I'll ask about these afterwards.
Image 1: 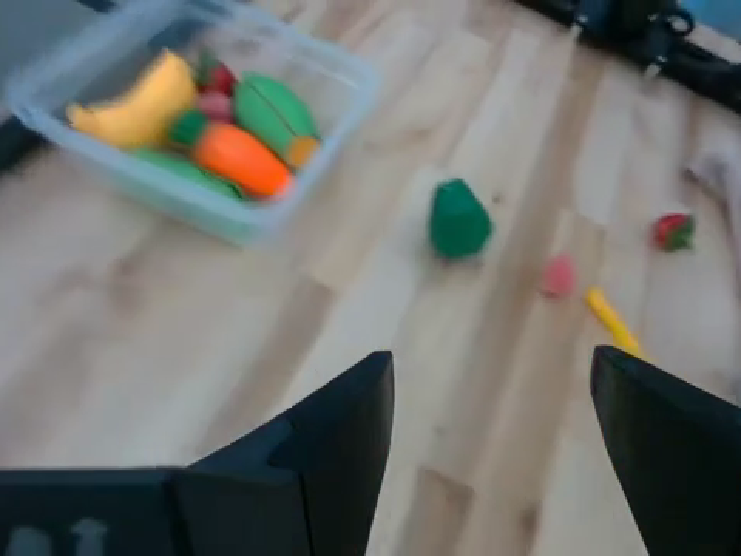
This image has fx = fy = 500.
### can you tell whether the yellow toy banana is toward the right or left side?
Left

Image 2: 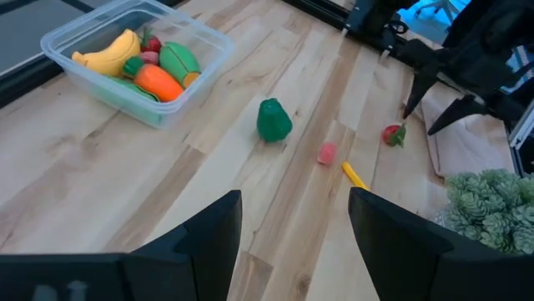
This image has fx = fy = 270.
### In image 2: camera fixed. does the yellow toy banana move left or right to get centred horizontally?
Right

